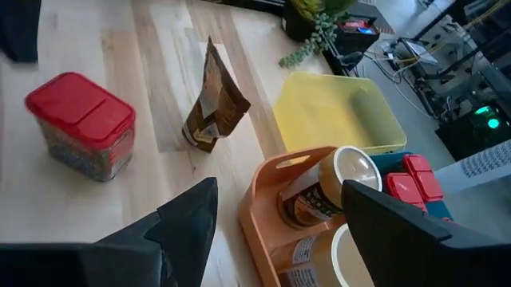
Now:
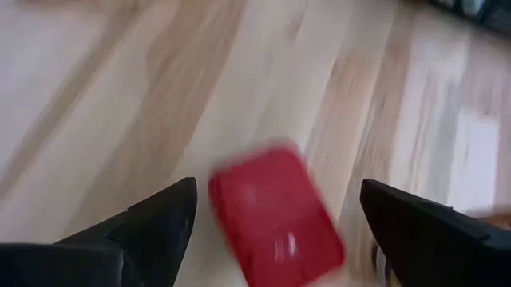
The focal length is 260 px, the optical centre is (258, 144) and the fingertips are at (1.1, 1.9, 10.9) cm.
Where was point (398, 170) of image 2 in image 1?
[178, 89]
